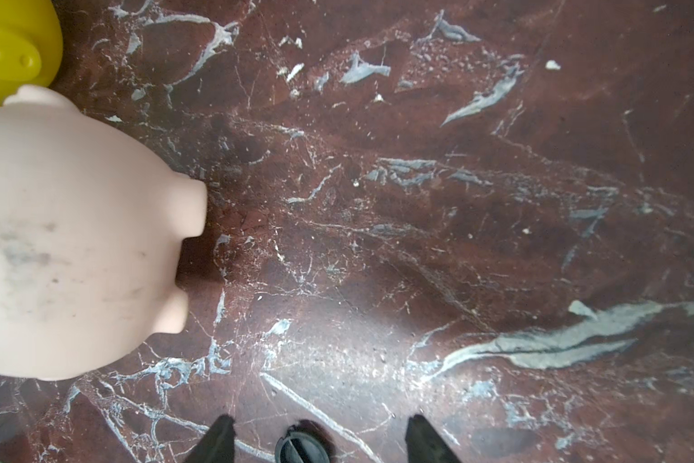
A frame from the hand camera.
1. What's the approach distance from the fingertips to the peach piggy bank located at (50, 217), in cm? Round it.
~4 cm
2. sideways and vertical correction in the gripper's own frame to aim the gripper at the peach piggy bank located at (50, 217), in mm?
Left: 97 mm and up: 51 mm
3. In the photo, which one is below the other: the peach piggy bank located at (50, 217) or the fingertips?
The fingertips
